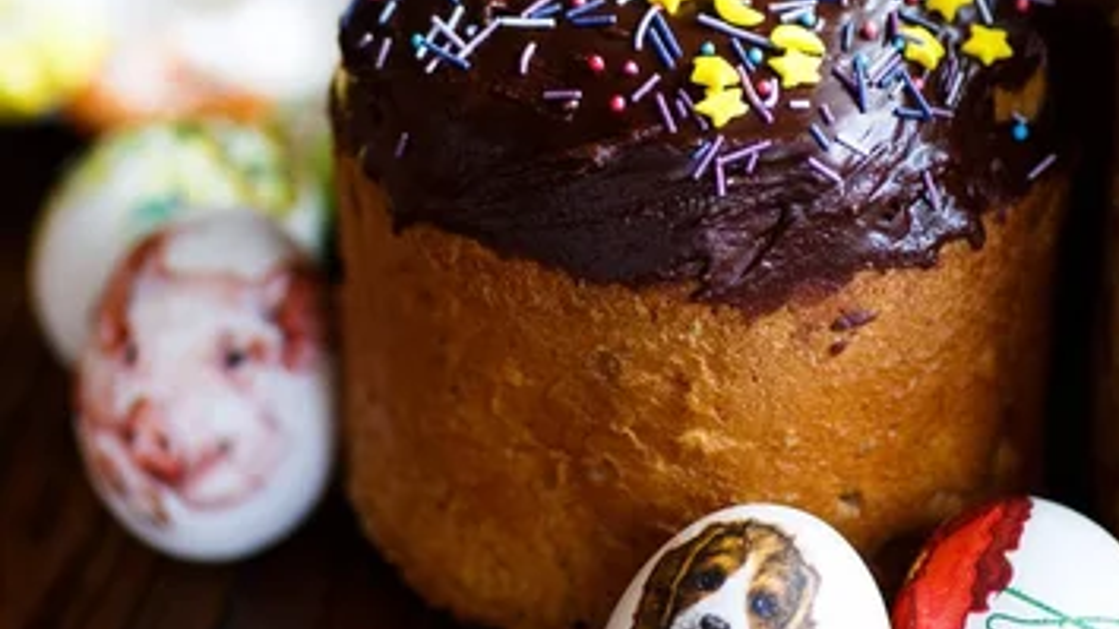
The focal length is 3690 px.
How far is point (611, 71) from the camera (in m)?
0.56
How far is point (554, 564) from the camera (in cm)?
59.4
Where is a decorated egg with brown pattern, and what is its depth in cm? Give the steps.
Location: (210, 387)
Endpoints: (200, 561), (219, 213)
Apparent span = sqrt((219 - 200)**2 + (561 - 213)**2) = 349 px
True span ~ 5.8 cm
Distance = focal length * true span / apparent span = 3690 * 5.8 / 349 = 61.3 cm
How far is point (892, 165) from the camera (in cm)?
55.8
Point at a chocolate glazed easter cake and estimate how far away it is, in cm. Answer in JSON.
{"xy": [690, 207], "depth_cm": 55.1}
